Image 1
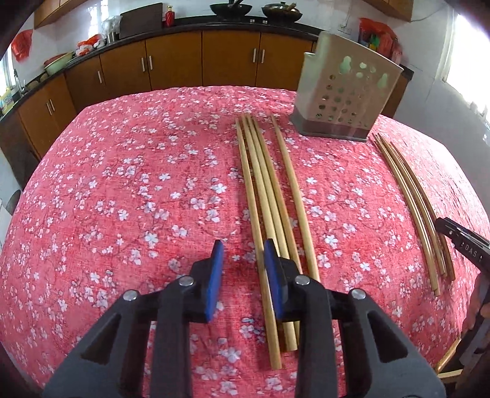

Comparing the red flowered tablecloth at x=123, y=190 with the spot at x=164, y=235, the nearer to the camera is the spot at x=164, y=235.
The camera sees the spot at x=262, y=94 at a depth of 29.8 cm.
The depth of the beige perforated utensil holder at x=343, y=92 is 17.6 cm.
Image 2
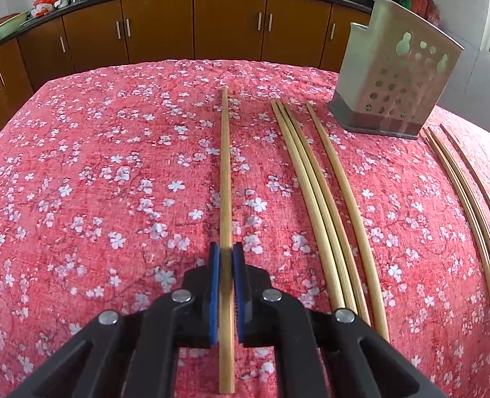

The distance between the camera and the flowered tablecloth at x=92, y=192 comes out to 14.1 cm.
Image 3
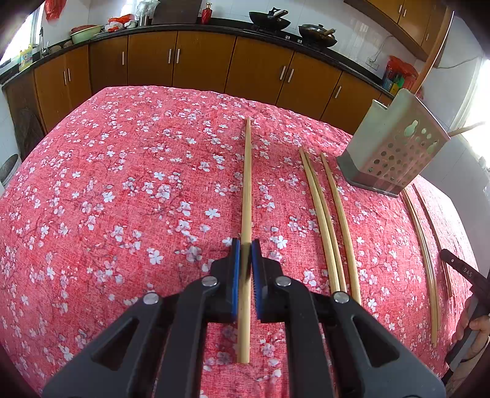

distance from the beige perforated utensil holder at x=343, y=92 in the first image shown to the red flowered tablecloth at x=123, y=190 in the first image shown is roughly 26.6 cm
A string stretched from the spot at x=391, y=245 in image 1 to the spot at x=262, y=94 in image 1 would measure 30.4 cm.
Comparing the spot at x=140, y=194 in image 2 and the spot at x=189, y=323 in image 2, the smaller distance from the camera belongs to the spot at x=189, y=323 in image 2.
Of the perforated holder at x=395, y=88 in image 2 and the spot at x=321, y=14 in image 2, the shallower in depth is the perforated holder at x=395, y=88 in image 2.
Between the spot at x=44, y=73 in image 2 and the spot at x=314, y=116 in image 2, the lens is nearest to the spot at x=314, y=116 in image 2.
